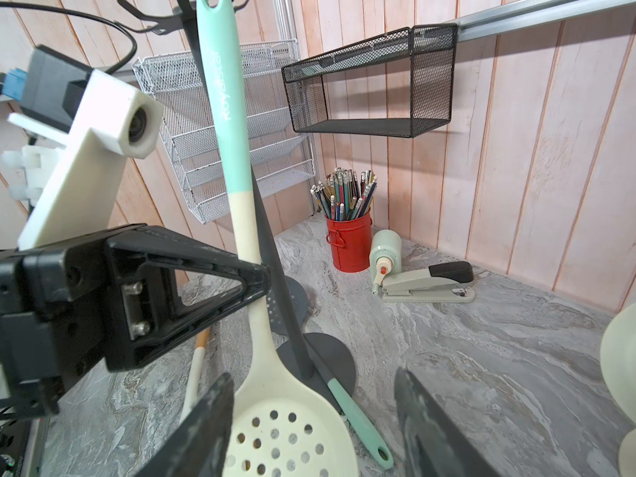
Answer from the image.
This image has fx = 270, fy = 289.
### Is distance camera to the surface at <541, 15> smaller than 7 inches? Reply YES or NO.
NO

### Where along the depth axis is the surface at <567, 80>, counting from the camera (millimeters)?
It's roughly 363 millimeters from the lens.

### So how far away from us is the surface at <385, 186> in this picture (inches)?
It's roughly 27.1 inches from the lens.

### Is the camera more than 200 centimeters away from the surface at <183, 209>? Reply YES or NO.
NO

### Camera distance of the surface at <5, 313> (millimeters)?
That's 102 millimeters.

